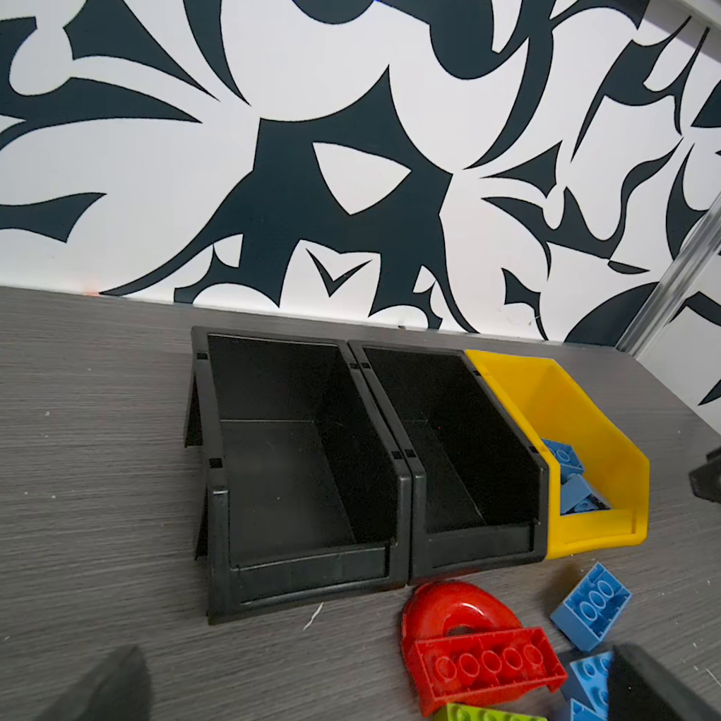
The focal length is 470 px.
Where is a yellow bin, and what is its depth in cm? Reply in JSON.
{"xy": [541, 395], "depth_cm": 50.0}
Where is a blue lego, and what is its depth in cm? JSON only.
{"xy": [588, 613], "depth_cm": 34.5}
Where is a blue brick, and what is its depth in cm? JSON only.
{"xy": [588, 672], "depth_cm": 30.6}
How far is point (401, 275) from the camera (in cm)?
61.8
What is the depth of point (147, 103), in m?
0.422
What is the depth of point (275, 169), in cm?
49.1
